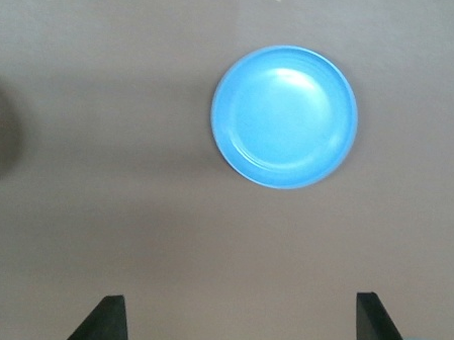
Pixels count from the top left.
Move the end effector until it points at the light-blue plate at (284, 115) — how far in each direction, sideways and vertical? Right: 3.9 cm; up: 7.3 cm
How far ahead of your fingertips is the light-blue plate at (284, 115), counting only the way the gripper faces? Around 39.4 cm
